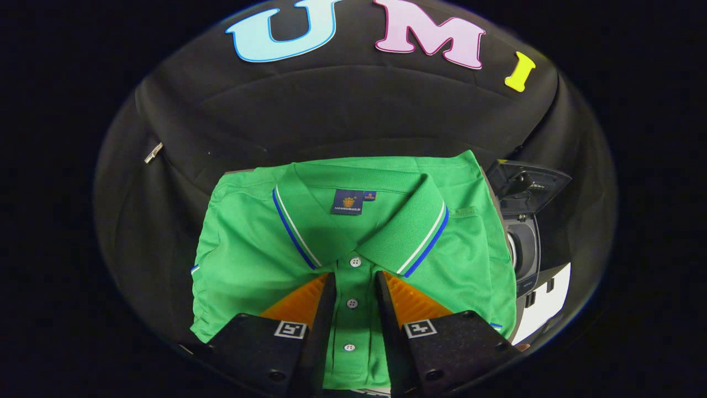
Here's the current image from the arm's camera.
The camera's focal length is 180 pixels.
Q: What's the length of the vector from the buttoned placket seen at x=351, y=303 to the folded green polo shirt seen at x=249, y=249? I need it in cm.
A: My estimate is 12.2 cm.
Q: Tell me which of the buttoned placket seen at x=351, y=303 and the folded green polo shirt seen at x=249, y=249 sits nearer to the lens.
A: Looks like the buttoned placket.
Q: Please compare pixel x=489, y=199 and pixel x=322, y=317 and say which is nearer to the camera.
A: Pixel x=322, y=317 is nearer the lens.
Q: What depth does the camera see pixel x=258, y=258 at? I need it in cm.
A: 15.9 cm, roughly.
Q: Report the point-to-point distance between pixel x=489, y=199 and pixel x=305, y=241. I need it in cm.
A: That's roughly 22.3 cm.
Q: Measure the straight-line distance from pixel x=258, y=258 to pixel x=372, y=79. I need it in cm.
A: About 59.3 cm.
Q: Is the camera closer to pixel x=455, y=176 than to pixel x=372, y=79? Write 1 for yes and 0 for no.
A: 1
